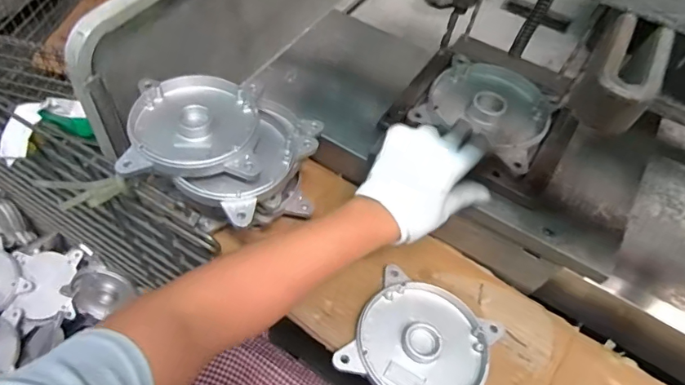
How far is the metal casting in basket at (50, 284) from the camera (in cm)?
92.9
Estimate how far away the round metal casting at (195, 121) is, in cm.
50.9
